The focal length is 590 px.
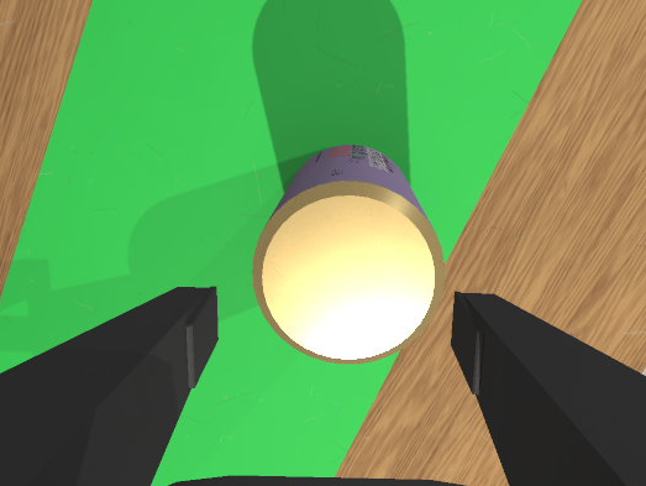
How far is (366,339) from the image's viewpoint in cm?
20.2

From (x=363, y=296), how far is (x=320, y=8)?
16.2 cm

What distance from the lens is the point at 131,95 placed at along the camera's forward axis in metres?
0.30

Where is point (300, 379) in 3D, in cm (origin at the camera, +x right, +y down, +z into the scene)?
(-1.3, 7.9, 34.3)

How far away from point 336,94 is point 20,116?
0.549 ft

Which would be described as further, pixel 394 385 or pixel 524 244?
pixel 394 385

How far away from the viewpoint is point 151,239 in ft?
1.06

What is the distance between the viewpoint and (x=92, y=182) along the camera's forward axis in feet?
1.04

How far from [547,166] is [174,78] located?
19.9 cm

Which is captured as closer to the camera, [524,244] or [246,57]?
[246,57]

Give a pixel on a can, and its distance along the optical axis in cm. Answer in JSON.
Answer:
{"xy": [348, 260], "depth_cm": 19.5}

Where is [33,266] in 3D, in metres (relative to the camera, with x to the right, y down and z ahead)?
(-0.162, 0.013, 0.332)

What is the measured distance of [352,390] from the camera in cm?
34.3

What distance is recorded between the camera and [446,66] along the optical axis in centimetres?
29.3

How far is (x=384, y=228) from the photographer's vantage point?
0.19 meters

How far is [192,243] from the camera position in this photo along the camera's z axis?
1.063 feet

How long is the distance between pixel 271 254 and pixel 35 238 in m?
0.19

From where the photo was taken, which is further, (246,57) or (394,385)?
(394,385)
